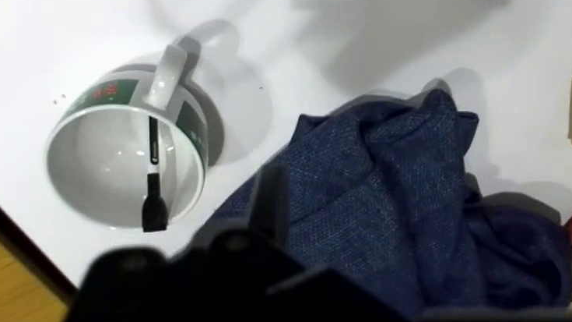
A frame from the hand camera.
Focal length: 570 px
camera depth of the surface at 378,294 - 564 mm.
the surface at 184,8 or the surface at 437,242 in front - The surface at 184,8.
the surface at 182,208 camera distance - 489 mm.
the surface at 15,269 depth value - 624 mm.
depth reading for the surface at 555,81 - 519 mm.
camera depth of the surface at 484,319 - 96 mm.
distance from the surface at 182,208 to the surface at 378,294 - 213 mm.
